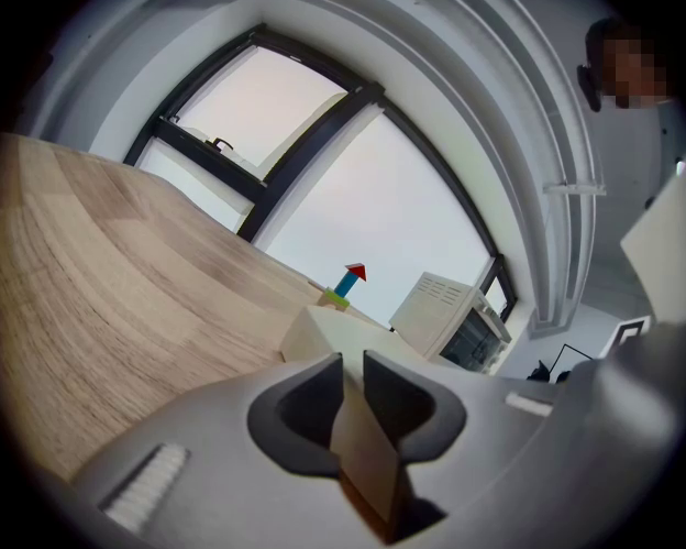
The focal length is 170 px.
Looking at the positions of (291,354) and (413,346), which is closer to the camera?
(291,354)

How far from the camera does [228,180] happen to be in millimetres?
608

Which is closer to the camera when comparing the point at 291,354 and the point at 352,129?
the point at 291,354

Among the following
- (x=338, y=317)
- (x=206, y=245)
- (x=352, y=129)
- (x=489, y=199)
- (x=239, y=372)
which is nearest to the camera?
(x=239, y=372)

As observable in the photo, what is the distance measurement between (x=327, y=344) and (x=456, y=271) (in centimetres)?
134.2

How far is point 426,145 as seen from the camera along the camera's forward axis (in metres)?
0.78

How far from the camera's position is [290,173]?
2.087 ft

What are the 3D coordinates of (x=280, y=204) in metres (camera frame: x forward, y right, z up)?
(0.729, -0.297, 0.336)

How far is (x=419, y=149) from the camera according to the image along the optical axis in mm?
838

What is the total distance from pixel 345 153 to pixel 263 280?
0.82 metres

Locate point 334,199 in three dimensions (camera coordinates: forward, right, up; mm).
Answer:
(808, -43, 386)

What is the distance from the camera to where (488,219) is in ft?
3.22

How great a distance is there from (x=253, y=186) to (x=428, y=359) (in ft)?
3.03

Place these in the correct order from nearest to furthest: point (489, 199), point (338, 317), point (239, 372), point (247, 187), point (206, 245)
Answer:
point (239, 372), point (338, 317), point (206, 245), point (247, 187), point (489, 199)

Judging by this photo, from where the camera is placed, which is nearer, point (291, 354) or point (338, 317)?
point (291, 354)

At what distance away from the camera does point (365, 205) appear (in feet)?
2.79

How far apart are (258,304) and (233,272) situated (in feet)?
0.25

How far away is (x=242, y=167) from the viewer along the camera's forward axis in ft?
2.17

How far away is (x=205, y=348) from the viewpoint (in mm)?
100

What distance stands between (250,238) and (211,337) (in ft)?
2.16

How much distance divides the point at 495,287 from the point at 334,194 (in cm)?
175.4

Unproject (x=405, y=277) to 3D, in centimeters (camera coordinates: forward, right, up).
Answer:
(100.8, 39.4, -2.1)

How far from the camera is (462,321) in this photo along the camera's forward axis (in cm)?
38.3
